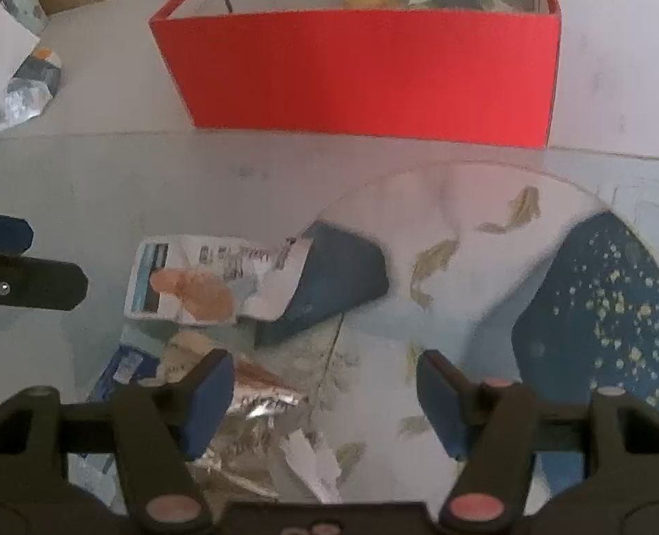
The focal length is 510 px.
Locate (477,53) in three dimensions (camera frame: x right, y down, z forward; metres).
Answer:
(0.089, -0.127, 0.279)

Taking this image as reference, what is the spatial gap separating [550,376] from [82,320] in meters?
0.29

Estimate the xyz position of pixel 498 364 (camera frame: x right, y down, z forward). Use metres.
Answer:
(0.087, 0.051, 0.255)

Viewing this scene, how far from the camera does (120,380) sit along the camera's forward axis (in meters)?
0.27

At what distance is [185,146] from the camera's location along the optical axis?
15.76 inches

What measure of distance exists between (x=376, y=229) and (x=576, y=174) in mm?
143

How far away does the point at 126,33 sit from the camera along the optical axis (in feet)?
1.84

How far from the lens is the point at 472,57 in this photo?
0.925ft

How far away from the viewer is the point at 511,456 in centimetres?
6.9

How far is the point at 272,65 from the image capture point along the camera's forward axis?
1.085 ft

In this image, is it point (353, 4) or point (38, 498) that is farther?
point (353, 4)

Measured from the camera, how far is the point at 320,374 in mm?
271

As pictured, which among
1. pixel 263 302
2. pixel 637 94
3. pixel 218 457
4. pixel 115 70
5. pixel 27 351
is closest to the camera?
pixel 218 457

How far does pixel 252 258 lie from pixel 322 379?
3.27 inches

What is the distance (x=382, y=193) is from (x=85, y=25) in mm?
563

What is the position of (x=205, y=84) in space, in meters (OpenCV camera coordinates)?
(-0.094, -0.137, 0.363)

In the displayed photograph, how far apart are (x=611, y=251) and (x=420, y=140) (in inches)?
6.12

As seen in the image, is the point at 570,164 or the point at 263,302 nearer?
the point at 263,302

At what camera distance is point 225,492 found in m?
0.21

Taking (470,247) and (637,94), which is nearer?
(470,247)

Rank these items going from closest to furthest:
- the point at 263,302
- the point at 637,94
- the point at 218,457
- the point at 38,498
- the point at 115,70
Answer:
the point at 38,498
the point at 218,457
the point at 263,302
the point at 637,94
the point at 115,70

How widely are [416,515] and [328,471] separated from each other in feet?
0.63

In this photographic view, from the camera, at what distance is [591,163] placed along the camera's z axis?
0.32m
